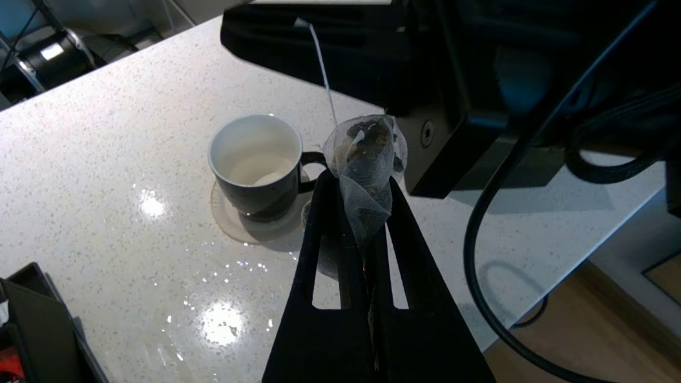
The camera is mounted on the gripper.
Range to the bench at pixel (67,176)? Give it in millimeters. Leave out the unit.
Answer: 490
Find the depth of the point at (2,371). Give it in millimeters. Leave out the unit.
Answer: 310
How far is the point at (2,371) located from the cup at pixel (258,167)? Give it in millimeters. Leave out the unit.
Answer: 268
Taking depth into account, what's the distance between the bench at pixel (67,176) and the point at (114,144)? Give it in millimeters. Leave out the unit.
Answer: 67
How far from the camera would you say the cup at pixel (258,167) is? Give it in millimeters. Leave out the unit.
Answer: 422
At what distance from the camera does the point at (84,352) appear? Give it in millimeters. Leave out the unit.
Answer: 369
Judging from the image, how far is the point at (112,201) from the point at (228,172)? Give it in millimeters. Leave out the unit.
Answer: 168
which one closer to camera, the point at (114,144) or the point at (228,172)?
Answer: point at (228,172)
